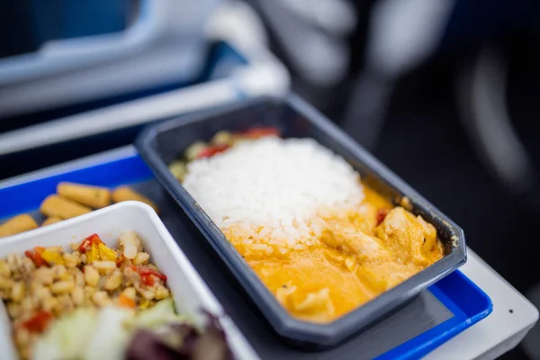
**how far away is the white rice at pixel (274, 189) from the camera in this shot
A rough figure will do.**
38 centimetres

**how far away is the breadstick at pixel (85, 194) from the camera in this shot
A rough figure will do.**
37 centimetres

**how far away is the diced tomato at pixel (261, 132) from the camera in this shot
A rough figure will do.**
43 centimetres

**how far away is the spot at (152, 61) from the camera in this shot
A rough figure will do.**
48 centimetres

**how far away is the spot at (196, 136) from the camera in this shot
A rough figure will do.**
41 centimetres

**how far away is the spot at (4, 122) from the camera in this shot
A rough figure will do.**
46 centimetres

